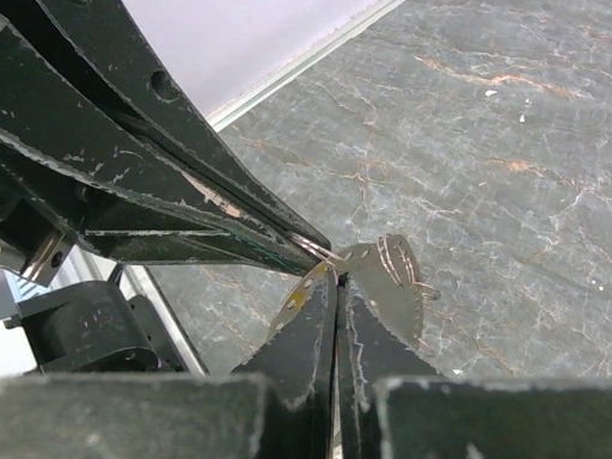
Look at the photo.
Compute the depth of point column 163, row 343 in camera coordinates. ~46.5 cm.
Compute the depth of point column 557, row 63 in camera coordinates. ~51.0 cm.
Compute the depth of point column 436, row 128 in camera coordinates. ~51.1 cm.
Compute the depth of point column 415, row 190 in camera coordinates. ~48.2 cm.
Compute the depth of point column 24, row 133 in camera coordinates. ~11.8 cm.
